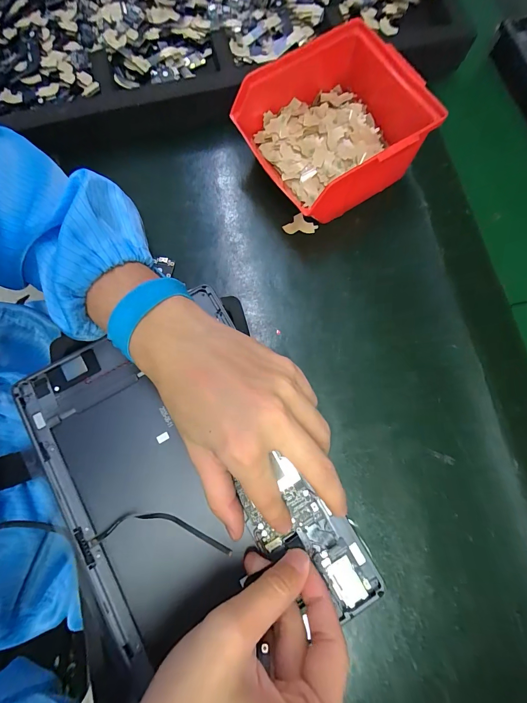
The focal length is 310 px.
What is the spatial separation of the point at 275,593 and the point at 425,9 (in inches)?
20.51

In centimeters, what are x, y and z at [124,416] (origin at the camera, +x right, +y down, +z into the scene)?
(-10.5, 5.0, 23.5)

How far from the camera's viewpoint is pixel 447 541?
0.786ft

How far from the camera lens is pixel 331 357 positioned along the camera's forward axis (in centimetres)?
27.0

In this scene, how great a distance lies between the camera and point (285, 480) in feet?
0.733

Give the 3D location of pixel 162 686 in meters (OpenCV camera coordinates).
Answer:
(-0.049, 0.161, 0.149)

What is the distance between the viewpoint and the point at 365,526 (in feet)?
0.793

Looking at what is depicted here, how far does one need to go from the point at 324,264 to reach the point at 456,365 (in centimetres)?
14.6

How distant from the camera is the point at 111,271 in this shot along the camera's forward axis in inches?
8.02

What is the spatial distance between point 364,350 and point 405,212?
0.143 m

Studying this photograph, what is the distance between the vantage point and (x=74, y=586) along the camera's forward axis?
1.196 ft

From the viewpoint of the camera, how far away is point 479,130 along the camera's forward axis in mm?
404

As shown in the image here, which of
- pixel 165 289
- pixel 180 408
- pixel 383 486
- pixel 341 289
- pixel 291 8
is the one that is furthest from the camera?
pixel 291 8

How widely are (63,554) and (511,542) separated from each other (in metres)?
0.455

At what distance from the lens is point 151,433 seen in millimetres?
232

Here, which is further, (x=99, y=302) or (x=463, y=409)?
(x=463, y=409)

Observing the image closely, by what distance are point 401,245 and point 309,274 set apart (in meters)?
0.095

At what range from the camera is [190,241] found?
28.8 cm

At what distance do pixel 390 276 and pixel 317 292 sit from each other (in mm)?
73

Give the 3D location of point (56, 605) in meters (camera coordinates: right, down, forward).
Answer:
(-0.242, 0.296, 0.361)

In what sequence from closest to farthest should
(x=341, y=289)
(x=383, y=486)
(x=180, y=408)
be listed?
1. (x=180, y=408)
2. (x=383, y=486)
3. (x=341, y=289)

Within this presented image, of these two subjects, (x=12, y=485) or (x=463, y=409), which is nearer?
(x=463, y=409)
